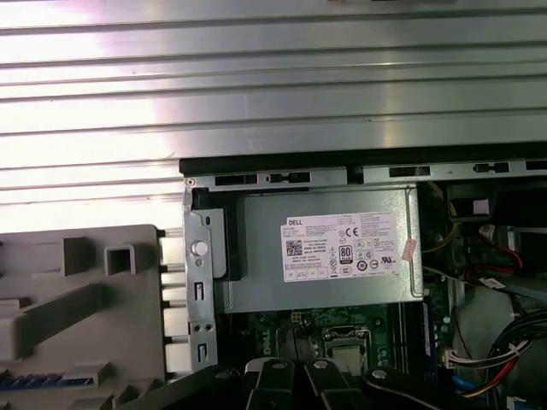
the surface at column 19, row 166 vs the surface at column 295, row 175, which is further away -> The surface at column 19, row 166 is more distant.
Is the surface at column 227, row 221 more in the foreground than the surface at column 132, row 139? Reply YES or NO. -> YES
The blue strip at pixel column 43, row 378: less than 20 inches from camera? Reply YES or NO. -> YES
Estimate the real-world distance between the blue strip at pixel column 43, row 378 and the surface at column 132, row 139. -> Around 10.7 inches.
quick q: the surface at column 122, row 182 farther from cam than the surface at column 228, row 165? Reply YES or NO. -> YES
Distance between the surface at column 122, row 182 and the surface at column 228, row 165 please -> roughly 8.6 inches
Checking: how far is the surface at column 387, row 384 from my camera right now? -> About 3.9 inches.
